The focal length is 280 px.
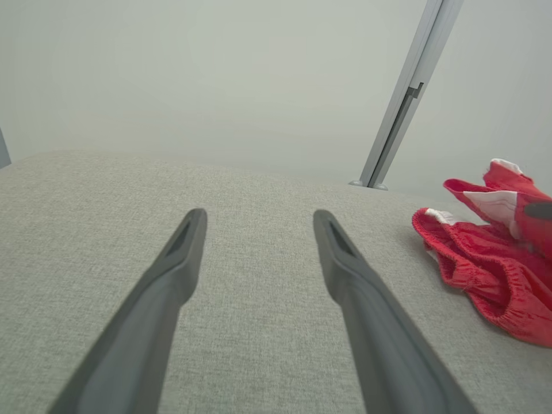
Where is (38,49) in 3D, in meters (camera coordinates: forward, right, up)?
(0.595, -0.540, 0.358)

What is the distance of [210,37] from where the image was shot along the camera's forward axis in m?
0.583

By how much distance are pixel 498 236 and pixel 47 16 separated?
0.877m

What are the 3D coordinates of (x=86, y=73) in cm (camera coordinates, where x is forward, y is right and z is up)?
(62.4, -44.0, 31.0)

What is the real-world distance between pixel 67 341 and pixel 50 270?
2.79 inches

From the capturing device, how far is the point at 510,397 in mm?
195

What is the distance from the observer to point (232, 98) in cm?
65.0

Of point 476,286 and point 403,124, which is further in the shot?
point 403,124

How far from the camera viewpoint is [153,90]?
0.643m

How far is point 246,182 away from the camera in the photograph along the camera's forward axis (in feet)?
1.284

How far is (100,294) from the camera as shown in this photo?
0.207 metres

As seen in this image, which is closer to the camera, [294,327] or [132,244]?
[294,327]

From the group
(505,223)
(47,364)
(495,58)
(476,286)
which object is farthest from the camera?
(495,58)

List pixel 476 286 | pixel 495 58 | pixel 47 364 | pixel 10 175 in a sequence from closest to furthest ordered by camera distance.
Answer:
pixel 47 364, pixel 476 286, pixel 10 175, pixel 495 58

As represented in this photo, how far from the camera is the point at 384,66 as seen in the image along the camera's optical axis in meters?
0.613

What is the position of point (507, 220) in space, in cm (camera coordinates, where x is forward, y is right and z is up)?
(26.4, 21.5, -1.3)

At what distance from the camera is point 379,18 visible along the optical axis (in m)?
0.564

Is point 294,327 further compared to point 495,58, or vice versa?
point 495,58

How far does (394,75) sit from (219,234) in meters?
0.569

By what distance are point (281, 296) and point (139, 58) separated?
63.2 centimetres

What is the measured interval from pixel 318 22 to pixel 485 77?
397mm

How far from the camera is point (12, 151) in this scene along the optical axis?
74.6cm

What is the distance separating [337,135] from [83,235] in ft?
1.929
